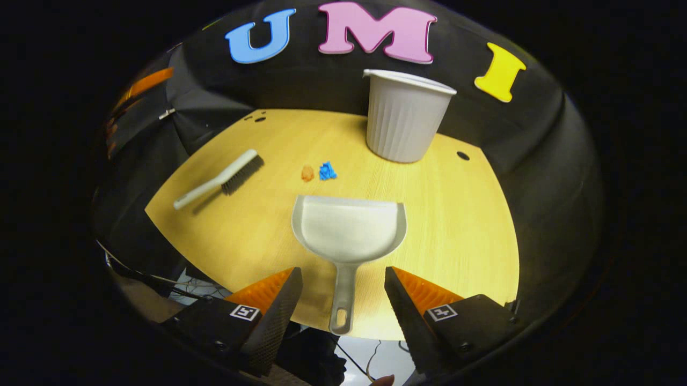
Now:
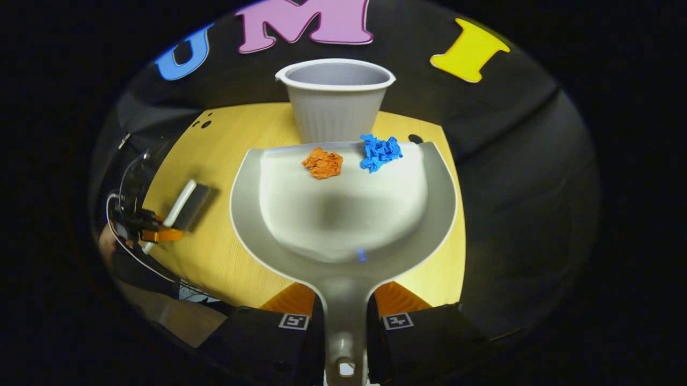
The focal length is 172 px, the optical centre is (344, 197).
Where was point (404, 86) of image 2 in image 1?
[454, 107]
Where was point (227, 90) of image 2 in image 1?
[289, 91]
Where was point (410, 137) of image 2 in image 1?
[460, 154]
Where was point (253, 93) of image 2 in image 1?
[315, 99]
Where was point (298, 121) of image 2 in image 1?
[377, 117]
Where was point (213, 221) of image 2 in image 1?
[259, 201]
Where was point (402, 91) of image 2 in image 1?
[452, 112]
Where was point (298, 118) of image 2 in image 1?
[379, 113]
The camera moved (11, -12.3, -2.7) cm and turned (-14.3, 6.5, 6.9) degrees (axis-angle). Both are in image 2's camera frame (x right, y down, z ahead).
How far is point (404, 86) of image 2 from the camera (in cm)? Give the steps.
In image 1: (454, 107)
Lens distortion: too large to triangulate
Estimated depth: about 38.9 cm
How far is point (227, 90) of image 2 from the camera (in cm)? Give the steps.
In image 1: (289, 91)
Lens distortion: too large to triangulate
Estimated depth: about 43.2 cm
